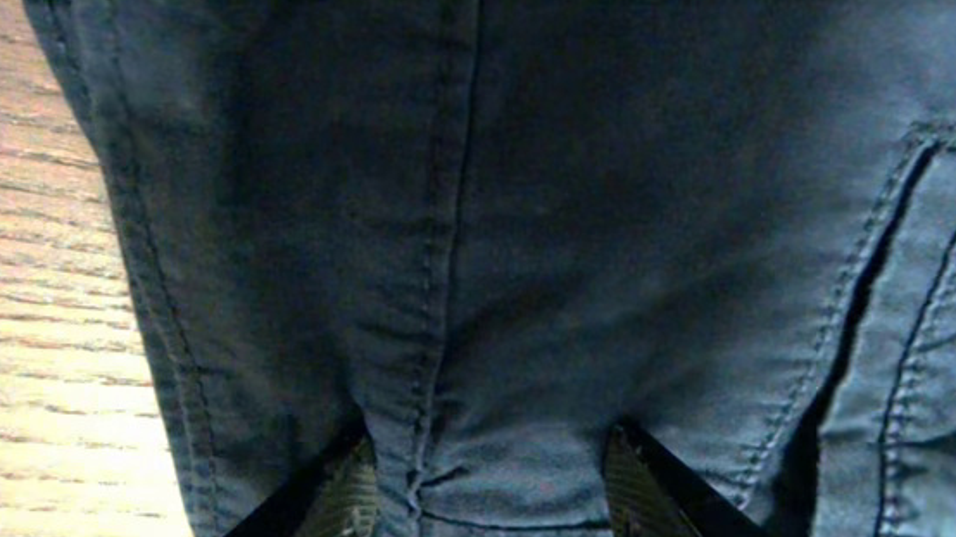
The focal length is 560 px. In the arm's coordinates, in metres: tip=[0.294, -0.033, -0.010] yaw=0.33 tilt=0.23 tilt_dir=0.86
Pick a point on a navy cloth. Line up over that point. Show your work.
Navy cloth: at (547, 189)
Spot straight below the gripper: (481, 446)
Offset right in the picture: about 0.010 m
Offset up in the picture: about 0.045 m
Picture right, in the arm's axes = (cos(yaw), sin(yaw)) = (cos(0.33), sin(0.33)) = (0.946, 0.324)
Picture up, in the arm's axes = (-sin(yaw), cos(yaw)) = (-0.324, 0.946)
Move = offset right * picture right + offset up * picture up = 0.010 * (0.946, 0.324) + 0.045 * (-0.324, 0.946) = (-0.005, 0.046) m
Goal = tip + move = (0.294, -0.033) + (-0.005, 0.046) = (0.289, 0.013) m
Distance to move = sqrt((-0.005)^2 + 0.046^2) = 0.046 m
Lined up already (within 0.02 m)? 0.046 >= 0.02, so no
